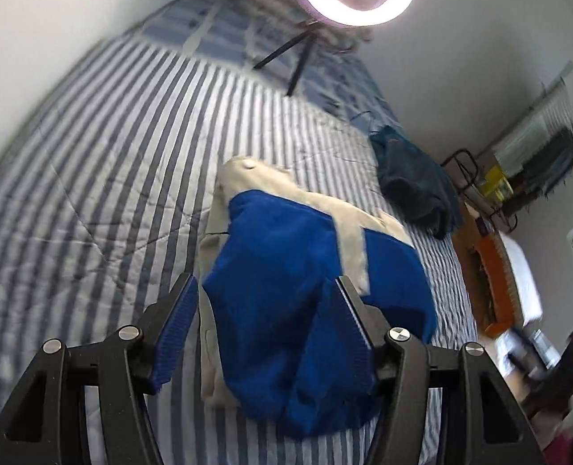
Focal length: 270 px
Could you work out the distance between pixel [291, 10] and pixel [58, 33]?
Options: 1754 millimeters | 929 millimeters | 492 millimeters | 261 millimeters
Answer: 929 millimeters
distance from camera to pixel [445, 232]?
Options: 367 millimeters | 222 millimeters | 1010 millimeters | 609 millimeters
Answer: 609 millimeters
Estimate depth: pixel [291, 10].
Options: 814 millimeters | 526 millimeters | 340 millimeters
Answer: 814 millimeters
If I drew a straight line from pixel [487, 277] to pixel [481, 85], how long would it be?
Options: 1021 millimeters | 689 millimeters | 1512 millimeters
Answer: 1512 millimeters
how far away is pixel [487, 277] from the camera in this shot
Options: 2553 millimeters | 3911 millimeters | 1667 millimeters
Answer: 1667 millimeters
